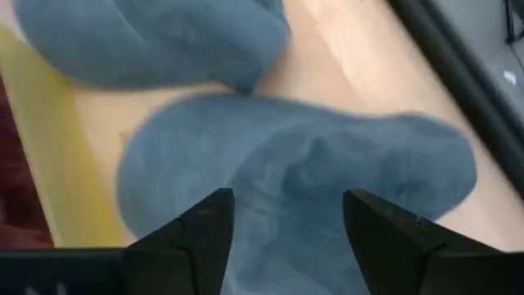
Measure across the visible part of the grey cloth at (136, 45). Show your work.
Physical size ~ 18.4 cm
Opposite edges: (33, 45), (284, 45)
Apparent size = 284 - 33 = 251 px
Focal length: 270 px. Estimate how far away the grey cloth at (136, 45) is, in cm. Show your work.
Distance = focal length * physical size / apparent size = 270 * 18.4 / 251 = 19.8 cm
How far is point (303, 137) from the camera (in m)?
0.157
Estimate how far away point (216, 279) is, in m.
0.080
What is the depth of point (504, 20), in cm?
22.5
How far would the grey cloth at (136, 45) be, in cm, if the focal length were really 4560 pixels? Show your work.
Distance = focal length * physical size / apparent size = 4560 * 18.4 / 251 = 334.3 cm
